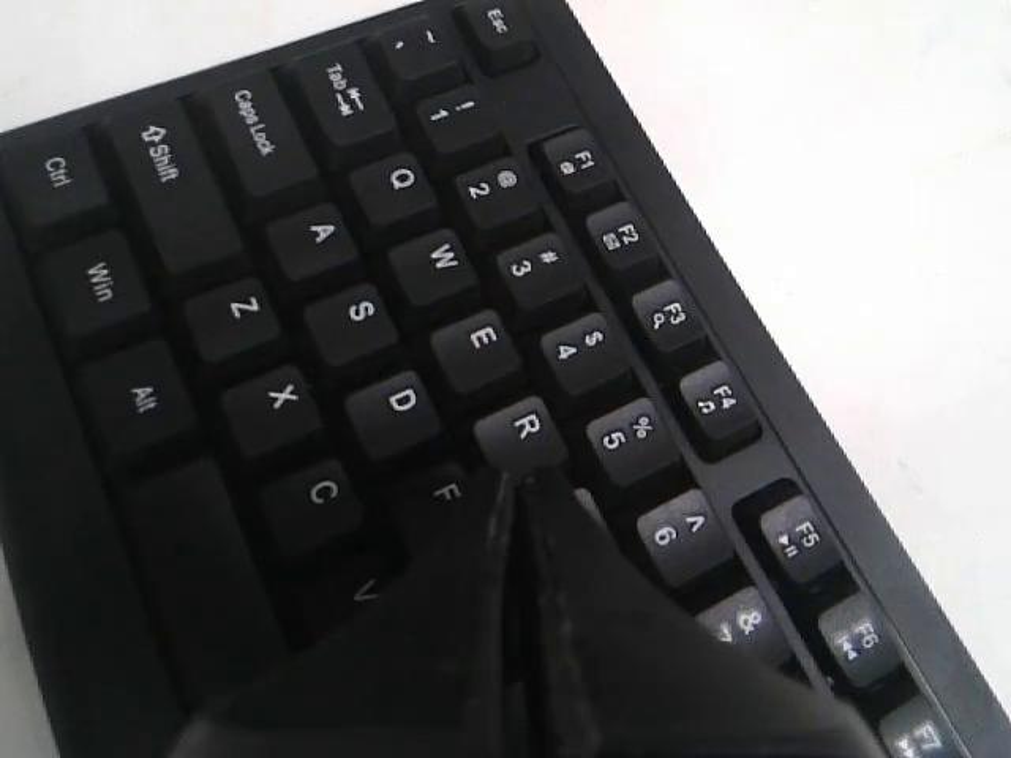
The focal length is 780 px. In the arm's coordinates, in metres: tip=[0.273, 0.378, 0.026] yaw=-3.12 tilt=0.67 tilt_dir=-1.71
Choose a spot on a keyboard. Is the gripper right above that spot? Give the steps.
Keyboard: at (342, 269)
Spot straight below the gripper: (499, 567)
Gap right in the image ≈ -0.031 m
Gap up in the image ≈ 0.055 m
Image right, in the arm's axes = (cos(yaw), sin(yaw)) = (cos(-3.12), sin(-3.12)) = (-1.000, -0.022)
Image up, in the arm's axes = (-sin(yaw), cos(yaw)) = (0.022, -1.000)
Move = gap right × image right + gap up × image up = -0.031 × (-1.000, -0.022) + 0.055 × (0.022, -1.000) = (0.032, -0.054) m
Goal = tip + move = (0.273, 0.378) + (0.032, -0.054) = (0.305, 0.324) m
Distance to move = √(0.032² + (-0.054)²) = 0.063 m
Lined up (within 0.02 m)? 0.063 ≥ 0.02, so no
